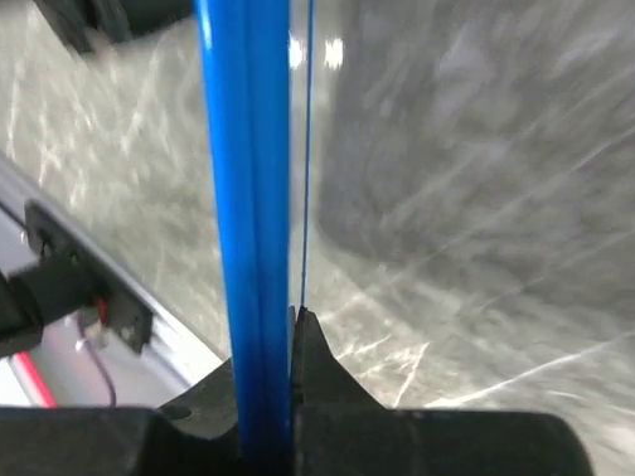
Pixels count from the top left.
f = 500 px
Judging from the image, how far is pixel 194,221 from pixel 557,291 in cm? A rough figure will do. 25
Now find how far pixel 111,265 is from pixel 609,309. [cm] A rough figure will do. 42
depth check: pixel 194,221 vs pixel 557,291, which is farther pixel 194,221
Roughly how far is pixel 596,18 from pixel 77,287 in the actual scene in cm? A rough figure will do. 46
